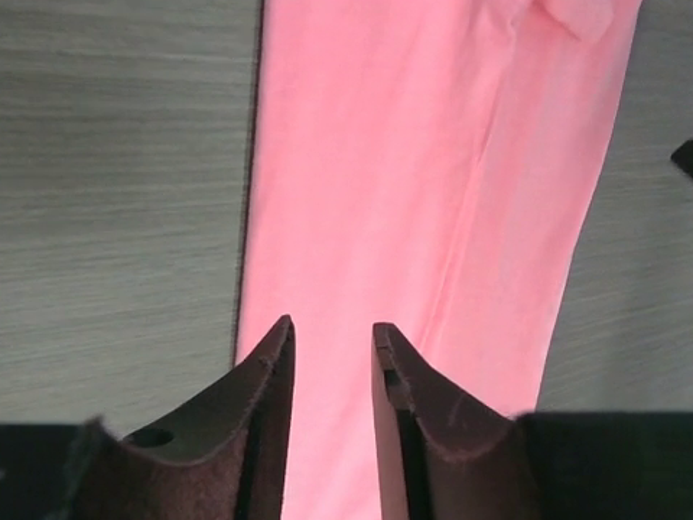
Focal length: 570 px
The depth of the spot at pixel (321, 153) is 23.9 cm.
From the viewpoint of this photo, the spot at pixel (146, 200) is 21.0 cm away.
Relative to the spot at pixel (10, 72), the spot at pixel (296, 497) is further back by 12.6 cm.
